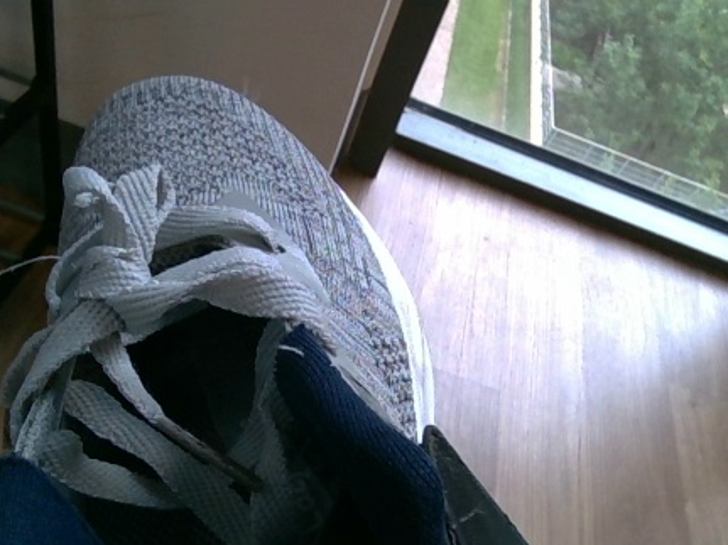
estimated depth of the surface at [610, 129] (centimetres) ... 104.6
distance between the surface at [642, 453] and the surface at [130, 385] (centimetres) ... 79.7
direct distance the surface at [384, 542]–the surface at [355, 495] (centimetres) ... 0.6
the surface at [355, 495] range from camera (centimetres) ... 7.0
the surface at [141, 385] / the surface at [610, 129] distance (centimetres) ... 105.8
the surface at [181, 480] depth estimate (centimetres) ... 9.8
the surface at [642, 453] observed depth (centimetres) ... 78.3
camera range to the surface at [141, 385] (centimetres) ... 10.1
